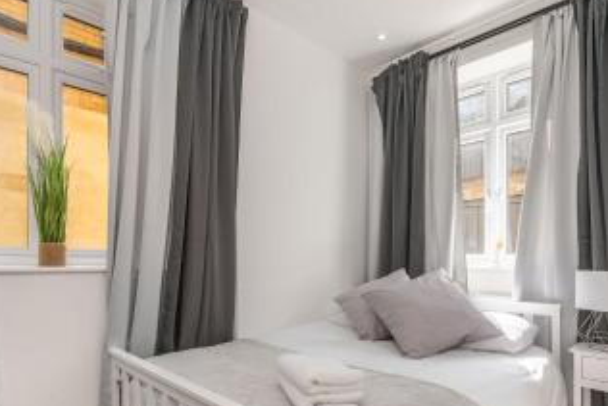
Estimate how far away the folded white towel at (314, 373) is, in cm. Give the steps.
Edges: (276, 362), (362, 379)
Physical size ≈ 28.4 cm
Size in pixels = √((362 − 276)² + (379 − 362)²) = 88 px
Focal length ≈ 420 px
Depth = focal length × physical size / size in pixels = 420 × 28.4 / 88 = 135.5 cm
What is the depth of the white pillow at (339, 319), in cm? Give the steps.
Edges: (331, 312), (350, 328)
Physical size ≈ 16.7 cm
Size in pixels = √((350 − 331)² + (328 − 312)²) = 25 px
Depth = focal length × physical size / size in pixels = 420 × 16.7 / 25 = 280.6 cm
